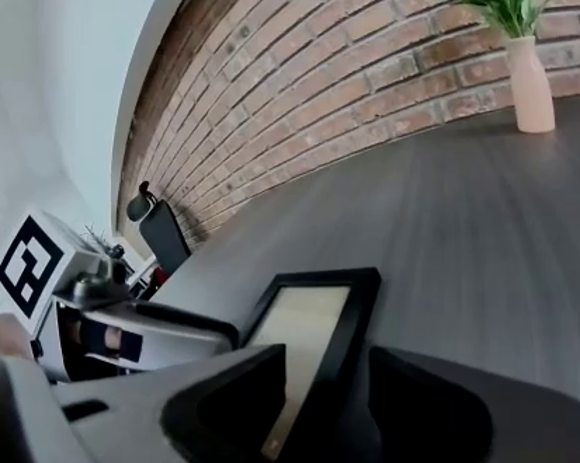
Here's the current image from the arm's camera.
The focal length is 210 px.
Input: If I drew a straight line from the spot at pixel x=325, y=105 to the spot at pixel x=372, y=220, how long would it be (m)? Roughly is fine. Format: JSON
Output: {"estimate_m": 0.40}
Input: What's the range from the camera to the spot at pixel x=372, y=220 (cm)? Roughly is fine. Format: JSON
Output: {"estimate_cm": 23}
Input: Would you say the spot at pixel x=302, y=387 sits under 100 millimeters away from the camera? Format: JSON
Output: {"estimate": false}
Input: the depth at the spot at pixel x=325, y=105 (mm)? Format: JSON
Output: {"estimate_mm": 494}
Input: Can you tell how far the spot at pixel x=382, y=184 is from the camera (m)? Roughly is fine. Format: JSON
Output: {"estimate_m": 0.29}
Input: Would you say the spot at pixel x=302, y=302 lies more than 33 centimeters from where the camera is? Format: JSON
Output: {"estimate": false}
